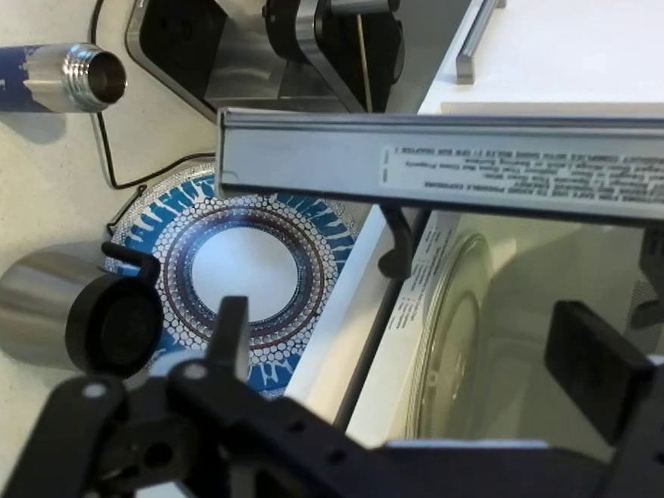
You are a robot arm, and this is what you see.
Prompt: What distance is the spot at pixel (140, 159) from the camera at? No need to be exact.
Response: About 891 mm from the camera.

Prompt: The spot at pixel (223, 276) — depth? No need to be exact.
Response: I'd say 874 mm.

Prompt: Can you tell me whether the spot at pixel (158, 263) or the spot at pixel (321, 205) is closer to the camera?
Response: The spot at pixel (158, 263) is closer to the camera.

Prompt: depth from camera for the spot at pixel (93, 304)
No need to be exact.
Response: The depth is 623 mm.

Prompt: How far does the spot at pixel (321, 205) sit from the spot at pixel (93, 304)? No need to be exact.
Response: ~458 mm

Prompt: Depth to the spot at pixel (201, 364), please. No need to be exact.
Response: Roughly 115 mm from the viewpoint.

Prompt: Checking: how far is the spot at pixel (78, 449) from my camera right now? No need to be exact.
Response: Looks like 88 mm.

